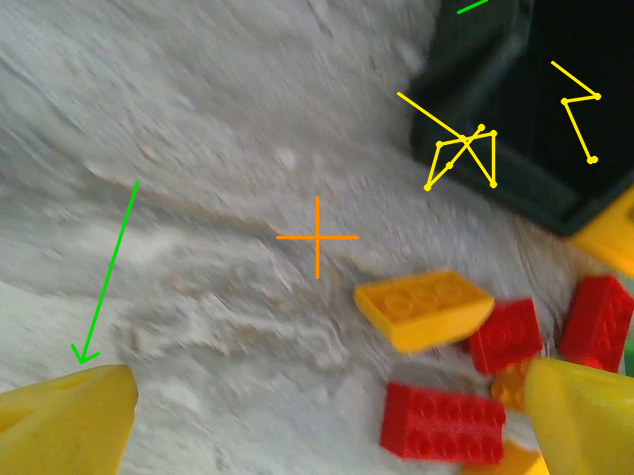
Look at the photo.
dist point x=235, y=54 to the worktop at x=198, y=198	75 mm
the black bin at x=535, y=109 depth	269 mm
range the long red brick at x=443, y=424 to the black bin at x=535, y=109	217 mm
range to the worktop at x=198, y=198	171 mm
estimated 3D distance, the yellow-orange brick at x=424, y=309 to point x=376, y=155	89 mm
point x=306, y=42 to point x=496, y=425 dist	227 mm
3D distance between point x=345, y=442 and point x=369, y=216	113 mm
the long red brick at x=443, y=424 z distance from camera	188 mm
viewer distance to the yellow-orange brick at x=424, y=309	182 mm
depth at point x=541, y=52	274 mm
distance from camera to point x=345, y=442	184 mm
